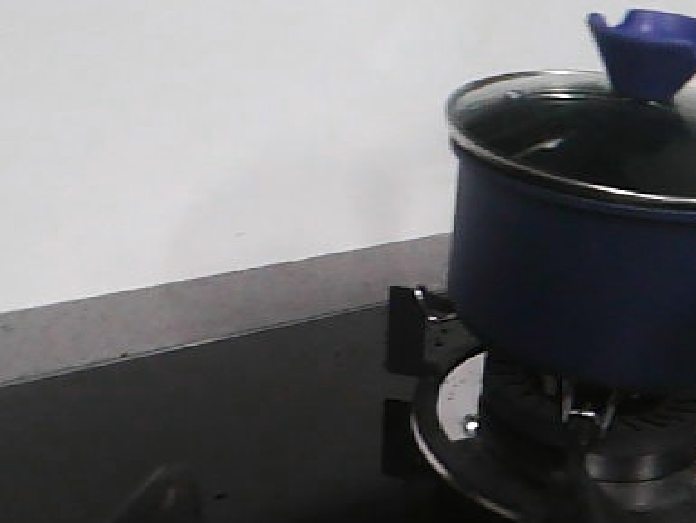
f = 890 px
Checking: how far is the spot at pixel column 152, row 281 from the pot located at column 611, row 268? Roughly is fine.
That's roughly 36 centimetres.
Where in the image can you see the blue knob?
column 660, row 47
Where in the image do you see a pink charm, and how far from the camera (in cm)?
The camera can't see the pink charm from here.
